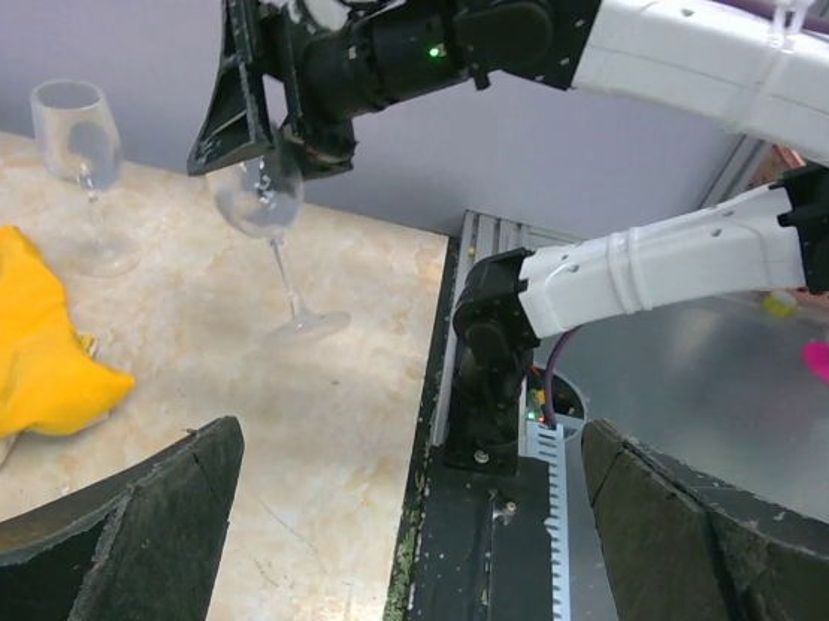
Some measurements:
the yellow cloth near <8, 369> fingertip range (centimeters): 45
